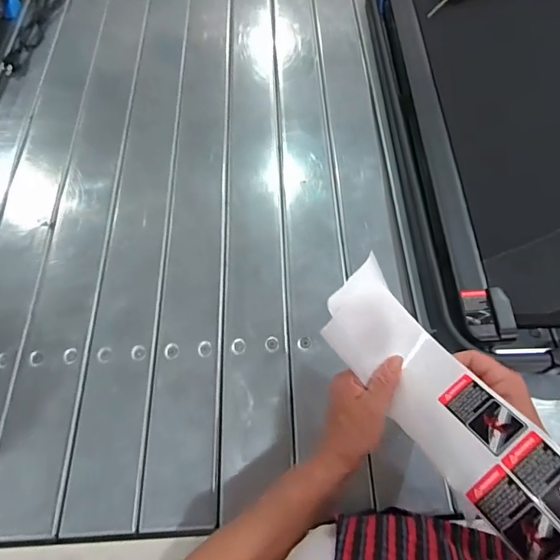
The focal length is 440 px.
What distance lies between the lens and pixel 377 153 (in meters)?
0.83

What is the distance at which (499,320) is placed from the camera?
1.960 ft

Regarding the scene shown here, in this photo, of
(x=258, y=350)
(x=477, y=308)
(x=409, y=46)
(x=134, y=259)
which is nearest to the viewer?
(x=477, y=308)

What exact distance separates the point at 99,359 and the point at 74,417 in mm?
82

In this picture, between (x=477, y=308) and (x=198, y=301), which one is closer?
(x=477, y=308)

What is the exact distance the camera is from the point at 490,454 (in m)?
0.34

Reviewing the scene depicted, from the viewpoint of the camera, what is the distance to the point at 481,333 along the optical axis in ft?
1.96

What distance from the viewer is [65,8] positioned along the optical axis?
42.42 inches

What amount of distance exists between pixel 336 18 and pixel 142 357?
908 millimetres

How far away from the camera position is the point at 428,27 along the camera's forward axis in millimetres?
870

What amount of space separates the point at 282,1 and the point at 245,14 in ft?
0.35

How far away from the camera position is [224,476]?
0.61m

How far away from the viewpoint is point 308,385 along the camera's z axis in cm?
65.5

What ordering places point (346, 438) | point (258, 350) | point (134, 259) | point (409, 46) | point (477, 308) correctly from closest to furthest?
point (346, 438) → point (477, 308) → point (258, 350) → point (134, 259) → point (409, 46)

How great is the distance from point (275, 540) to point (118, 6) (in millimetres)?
1189

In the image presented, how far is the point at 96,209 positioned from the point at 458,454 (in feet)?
2.31

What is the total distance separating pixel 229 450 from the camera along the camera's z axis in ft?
2.04

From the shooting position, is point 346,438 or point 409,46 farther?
point 409,46

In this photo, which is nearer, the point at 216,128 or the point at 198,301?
the point at 198,301

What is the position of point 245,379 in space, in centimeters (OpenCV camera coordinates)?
(-5.0, 14.4, 65.7)

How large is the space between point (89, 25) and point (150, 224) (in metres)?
0.66

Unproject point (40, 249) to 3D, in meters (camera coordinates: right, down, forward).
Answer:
(-0.413, -0.055, 0.768)

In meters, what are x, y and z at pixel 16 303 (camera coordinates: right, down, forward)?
(-0.422, 0.035, 0.724)
